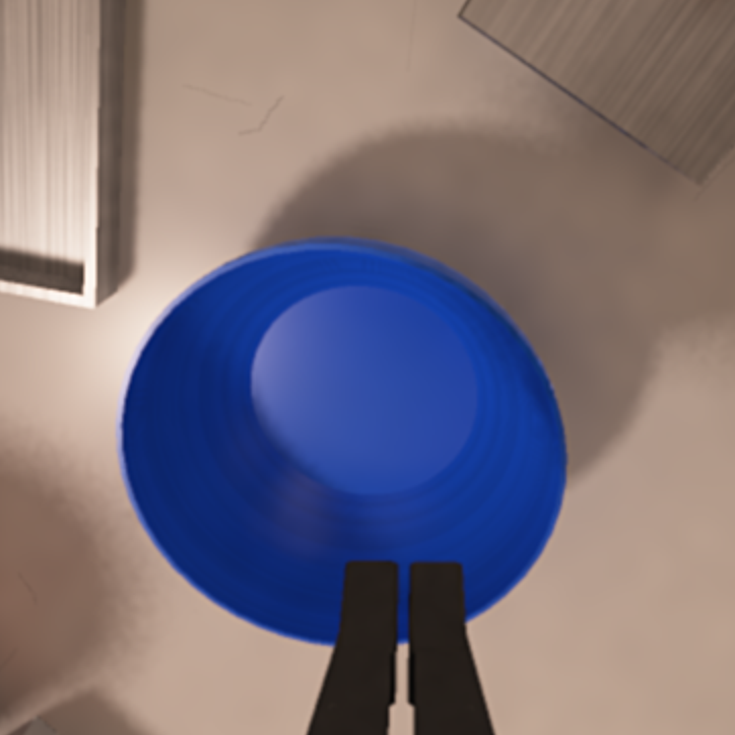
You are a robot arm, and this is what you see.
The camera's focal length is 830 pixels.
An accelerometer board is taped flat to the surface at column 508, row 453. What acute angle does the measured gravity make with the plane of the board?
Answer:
roughly 37°
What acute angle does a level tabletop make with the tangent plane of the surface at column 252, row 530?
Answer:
roughly 60°
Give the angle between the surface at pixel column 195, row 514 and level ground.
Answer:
roughly 71°
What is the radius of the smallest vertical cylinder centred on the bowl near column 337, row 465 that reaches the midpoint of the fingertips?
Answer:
roughly 0.016m
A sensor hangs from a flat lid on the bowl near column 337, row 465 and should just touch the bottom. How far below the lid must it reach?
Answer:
roughly 0.032m
